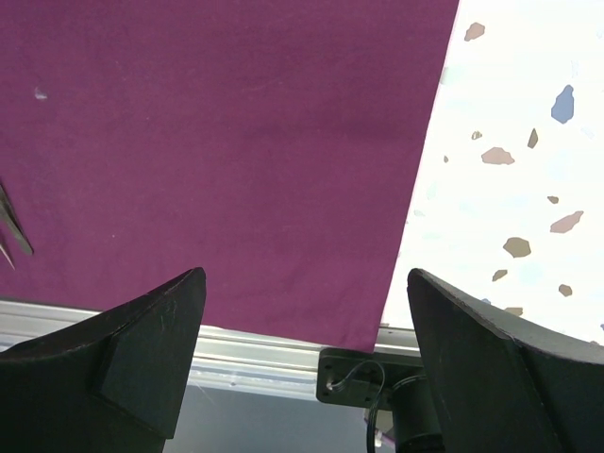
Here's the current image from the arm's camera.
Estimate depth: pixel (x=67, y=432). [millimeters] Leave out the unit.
67
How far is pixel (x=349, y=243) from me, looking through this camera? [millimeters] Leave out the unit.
276
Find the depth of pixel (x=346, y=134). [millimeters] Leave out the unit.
235
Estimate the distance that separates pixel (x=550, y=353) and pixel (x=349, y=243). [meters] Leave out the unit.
0.212
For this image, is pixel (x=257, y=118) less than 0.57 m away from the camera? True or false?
True
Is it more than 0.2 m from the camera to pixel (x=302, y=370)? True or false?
True
